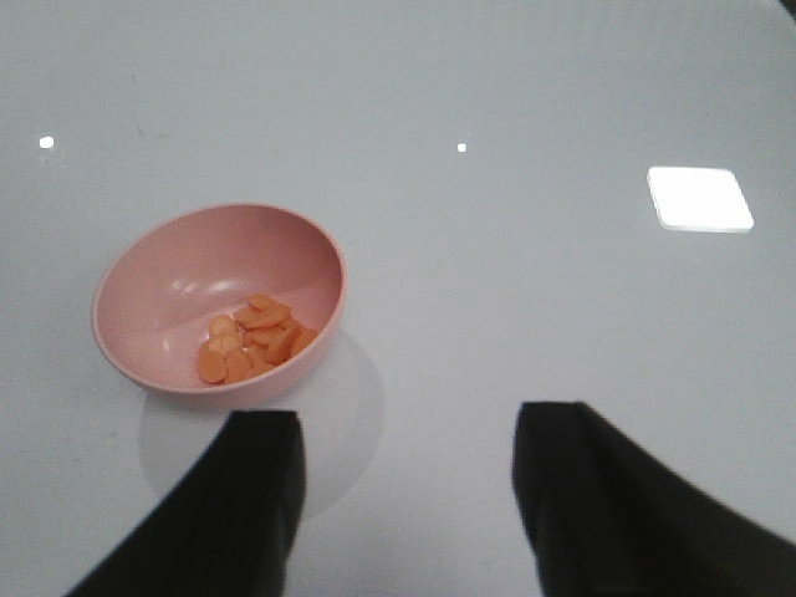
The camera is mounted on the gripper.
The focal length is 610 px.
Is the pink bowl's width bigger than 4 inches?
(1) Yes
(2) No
(1)
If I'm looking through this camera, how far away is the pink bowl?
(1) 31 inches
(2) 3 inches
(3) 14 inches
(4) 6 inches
(3)
